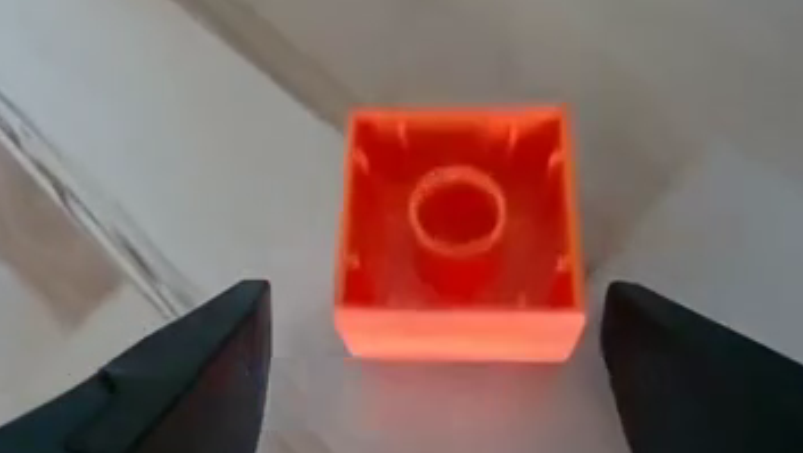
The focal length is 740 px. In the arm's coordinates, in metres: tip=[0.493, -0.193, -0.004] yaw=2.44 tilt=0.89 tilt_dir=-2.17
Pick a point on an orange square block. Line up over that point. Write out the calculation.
Orange square block: pixel (458, 267)
Spot straight below the gripper: (453, 320)
Error right in the picture: about 0.001 m
Error up in the picture: about 0.000 m
Picture right, in the arm's axes = (cos(yaw), sin(yaw)) = (cos(2.44), sin(2.44)) = (-0.764, 0.645)
Picture up, in the arm's axes = (-sin(yaw), cos(yaw)) = (-0.645, -0.764)
Move = error right * picture right + error up * picture up = 0.001 * (-0.764, 0.645) + 0.000 * (-0.645, -0.764) = (-0.001, 0.001) m
New position = tip + move = (0.493, -0.193) + (-0.001, 0.001) = (0.492, -0.192) m
Length of the move = sqrt((-0.001)^2 + 0.001^2) = 0.001 m
Lined up before moving (within 0.02 m)? 0.001 < 0.02, so yes
